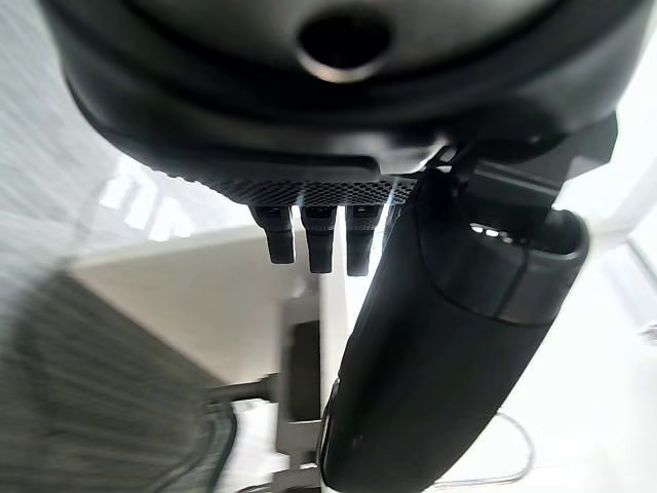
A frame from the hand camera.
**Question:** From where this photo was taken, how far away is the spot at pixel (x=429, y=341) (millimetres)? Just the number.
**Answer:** 62

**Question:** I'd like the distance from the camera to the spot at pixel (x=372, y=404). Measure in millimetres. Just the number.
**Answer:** 73

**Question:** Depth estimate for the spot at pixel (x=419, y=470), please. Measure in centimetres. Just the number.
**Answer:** 7.9

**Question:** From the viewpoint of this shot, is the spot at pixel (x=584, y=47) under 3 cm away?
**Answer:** No.

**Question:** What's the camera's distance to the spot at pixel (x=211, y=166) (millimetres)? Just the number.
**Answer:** 67

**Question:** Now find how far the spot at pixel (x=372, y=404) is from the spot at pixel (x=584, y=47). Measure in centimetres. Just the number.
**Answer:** 7.6

